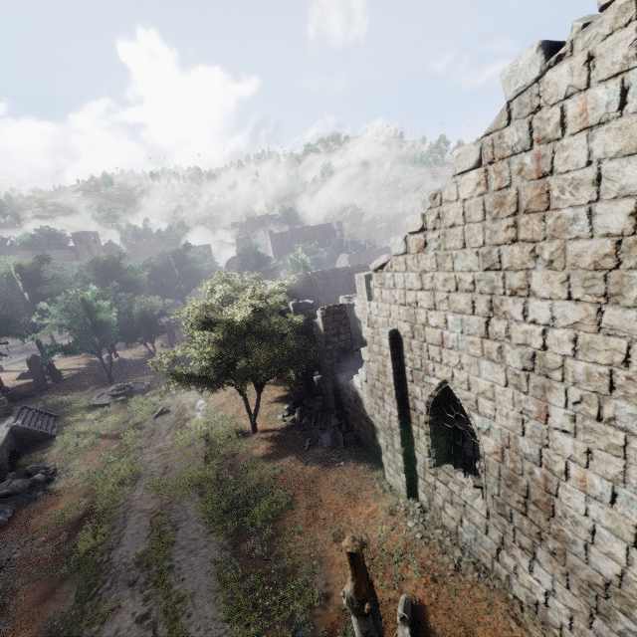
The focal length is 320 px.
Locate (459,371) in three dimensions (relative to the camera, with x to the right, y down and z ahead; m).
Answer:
(3.37, 1.27, 7.62)

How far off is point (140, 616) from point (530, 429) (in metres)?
10.7

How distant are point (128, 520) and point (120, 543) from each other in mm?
1164

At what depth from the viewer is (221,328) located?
13.9m

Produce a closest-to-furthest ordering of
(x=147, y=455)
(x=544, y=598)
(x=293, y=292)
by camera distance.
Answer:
(x=544, y=598), (x=147, y=455), (x=293, y=292)

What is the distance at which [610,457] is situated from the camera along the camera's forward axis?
16.2 feet

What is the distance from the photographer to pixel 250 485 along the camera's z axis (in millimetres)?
12734

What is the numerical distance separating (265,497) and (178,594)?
11.7ft

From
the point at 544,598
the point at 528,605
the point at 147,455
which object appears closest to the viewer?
the point at 544,598

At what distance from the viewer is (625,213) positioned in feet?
13.4

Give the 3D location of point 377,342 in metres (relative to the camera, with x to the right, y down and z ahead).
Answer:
(1.89, 0.78, 10.16)

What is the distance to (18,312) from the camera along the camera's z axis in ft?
115

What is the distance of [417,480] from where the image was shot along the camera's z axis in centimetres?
1048

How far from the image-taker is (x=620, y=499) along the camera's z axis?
493 cm

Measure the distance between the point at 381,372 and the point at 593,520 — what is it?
5851mm

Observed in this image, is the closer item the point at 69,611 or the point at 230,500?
the point at 69,611

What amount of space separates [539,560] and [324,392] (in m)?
10.8

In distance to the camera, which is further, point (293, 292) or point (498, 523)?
point (293, 292)

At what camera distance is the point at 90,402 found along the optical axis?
969 inches

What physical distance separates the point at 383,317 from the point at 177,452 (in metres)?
13.0

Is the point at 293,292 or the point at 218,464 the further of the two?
the point at 293,292

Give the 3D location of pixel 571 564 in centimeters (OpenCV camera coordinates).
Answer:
(473, 460, 595)

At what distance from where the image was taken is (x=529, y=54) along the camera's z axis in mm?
4605
